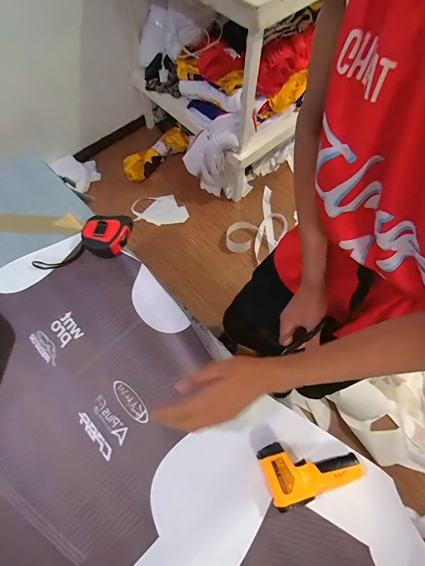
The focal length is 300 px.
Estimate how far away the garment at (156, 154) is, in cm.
162.9
